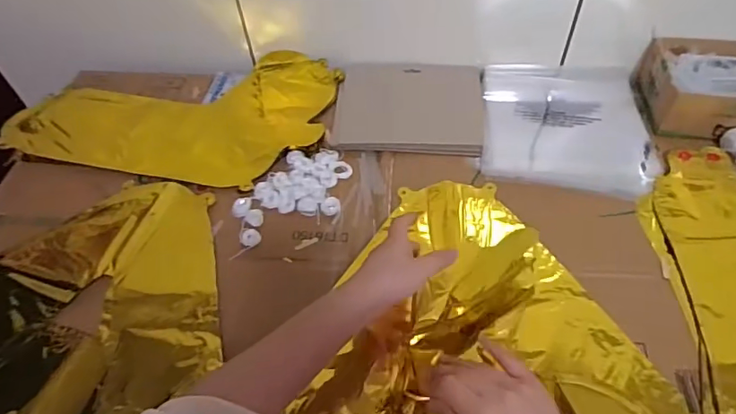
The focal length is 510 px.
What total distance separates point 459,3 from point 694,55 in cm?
33.2

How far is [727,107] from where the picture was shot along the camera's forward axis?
1.928ft

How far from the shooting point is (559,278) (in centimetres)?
52.1

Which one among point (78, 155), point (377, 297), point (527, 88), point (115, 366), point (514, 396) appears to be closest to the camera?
point (514, 396)

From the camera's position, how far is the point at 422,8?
2.172 feet

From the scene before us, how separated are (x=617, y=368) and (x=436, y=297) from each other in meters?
0.186

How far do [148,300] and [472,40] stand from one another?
20.72 inches

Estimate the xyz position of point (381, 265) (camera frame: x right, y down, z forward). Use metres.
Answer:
(0.012, 0.051, 0.441)

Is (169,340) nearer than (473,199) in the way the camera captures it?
Yes

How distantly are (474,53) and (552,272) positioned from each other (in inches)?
13.71

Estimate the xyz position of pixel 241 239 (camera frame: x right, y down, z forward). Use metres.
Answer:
(-0.140, 0.036, 0.572)

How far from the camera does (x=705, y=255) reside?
533mm

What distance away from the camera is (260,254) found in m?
0.565

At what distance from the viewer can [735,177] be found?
59.2 centimetres

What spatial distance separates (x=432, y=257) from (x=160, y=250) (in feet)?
0.991

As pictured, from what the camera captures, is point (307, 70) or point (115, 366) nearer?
point (115, 366)

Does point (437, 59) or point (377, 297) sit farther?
point (437, 59)

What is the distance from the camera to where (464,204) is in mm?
583

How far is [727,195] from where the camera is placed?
1.883ft

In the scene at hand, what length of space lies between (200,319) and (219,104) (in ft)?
1.090

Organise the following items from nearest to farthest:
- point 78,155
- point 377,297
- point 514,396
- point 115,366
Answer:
1. point 514,396
2. point 377,297
3. point 115,366
4. point 78,155

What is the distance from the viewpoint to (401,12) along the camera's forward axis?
664 millimetres

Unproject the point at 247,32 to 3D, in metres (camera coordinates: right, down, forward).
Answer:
(-0.169, -0.247, 0.728)
